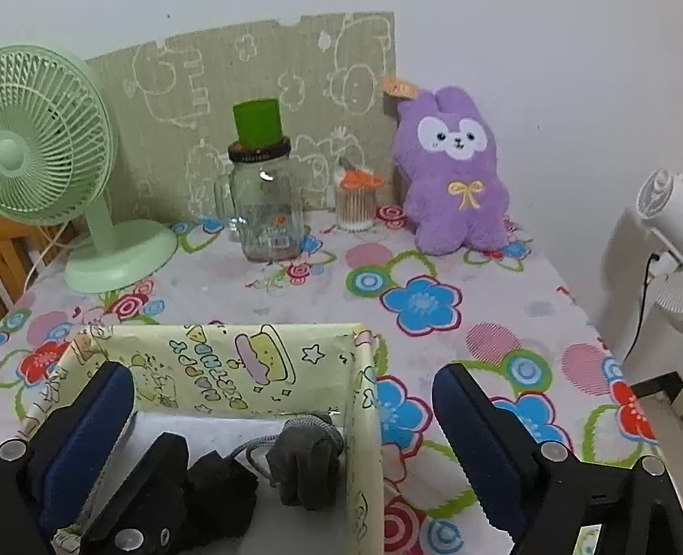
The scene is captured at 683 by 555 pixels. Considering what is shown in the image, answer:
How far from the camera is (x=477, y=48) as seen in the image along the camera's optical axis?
464mm

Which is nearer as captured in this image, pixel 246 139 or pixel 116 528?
pixel 116 528

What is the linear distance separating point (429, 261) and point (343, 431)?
0.856 feet

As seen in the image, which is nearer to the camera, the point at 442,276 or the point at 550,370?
the point at 550,370

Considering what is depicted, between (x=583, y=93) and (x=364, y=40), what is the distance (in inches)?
14.13

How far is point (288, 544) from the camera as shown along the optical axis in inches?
7.84

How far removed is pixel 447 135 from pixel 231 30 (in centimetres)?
30.8

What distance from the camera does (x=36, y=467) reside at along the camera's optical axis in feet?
0.195

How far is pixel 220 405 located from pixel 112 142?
276mm

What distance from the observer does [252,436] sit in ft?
0.845

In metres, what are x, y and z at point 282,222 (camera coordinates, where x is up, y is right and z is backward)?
(0.062, -0.065, -0.442)

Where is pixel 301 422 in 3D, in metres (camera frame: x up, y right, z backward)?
(-0.086, -0.022, -0.227)

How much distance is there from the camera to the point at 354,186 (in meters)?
0.453

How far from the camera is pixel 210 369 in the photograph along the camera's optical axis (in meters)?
0.243

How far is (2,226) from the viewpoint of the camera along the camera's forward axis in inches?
20.49

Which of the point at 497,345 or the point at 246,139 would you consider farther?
the point at 246,139

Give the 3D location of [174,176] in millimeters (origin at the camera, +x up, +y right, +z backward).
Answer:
(152, -247, -546)

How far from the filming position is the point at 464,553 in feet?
0.635

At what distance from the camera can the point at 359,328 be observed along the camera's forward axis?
22.9 cm

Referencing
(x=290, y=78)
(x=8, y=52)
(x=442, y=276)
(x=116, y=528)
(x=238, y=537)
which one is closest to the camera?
(x=116, y=528)

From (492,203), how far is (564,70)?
0.276m

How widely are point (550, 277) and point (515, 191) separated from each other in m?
0.224

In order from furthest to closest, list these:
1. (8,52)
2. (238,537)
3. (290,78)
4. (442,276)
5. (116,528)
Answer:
(290,78) > (442,276) > (8,52) > (238,537) > (116,528)
